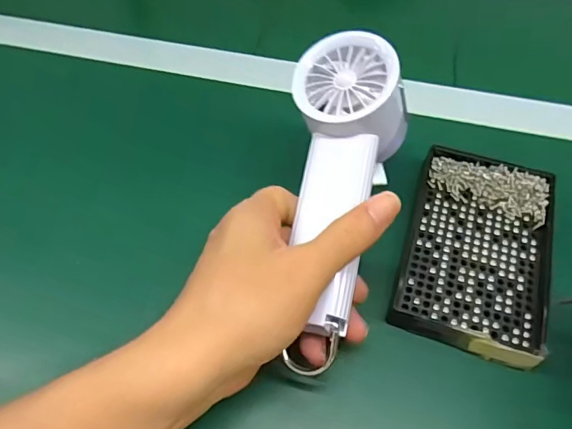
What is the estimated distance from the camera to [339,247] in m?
0.23

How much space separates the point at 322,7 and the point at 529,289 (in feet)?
3.85

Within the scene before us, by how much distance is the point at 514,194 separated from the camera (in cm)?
32.7

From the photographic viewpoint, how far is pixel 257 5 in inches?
46.52

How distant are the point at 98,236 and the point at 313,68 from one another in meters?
0.55

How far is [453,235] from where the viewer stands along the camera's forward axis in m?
0.32

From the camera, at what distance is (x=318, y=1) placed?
1281mm

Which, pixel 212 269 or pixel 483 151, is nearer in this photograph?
pixel 212 269

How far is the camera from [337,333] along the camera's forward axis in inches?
9.91

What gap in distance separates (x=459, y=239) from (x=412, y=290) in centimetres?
5.2

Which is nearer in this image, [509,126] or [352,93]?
[352,93]

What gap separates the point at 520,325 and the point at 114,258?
613mm

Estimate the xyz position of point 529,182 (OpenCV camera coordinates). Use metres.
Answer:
(0.170, -0.022, 0.329)

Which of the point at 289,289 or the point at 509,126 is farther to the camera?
the point at 509,126

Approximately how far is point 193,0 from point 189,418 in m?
1.00

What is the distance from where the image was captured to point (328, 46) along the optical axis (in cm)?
28.7

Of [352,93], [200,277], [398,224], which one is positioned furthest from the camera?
[398,224]

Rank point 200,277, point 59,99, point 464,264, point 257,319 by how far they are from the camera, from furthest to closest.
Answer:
point 59,99
point 464,264
point 200,277
point 257,319

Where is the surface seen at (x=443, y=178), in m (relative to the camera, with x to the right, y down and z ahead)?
(0.113, -0.025, 0.337)

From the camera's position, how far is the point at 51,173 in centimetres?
63.1

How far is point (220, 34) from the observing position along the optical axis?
1.12 metres

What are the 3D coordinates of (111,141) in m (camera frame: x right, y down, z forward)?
(-0.247, -0.103, 0.666)

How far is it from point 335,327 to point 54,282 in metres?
0.56
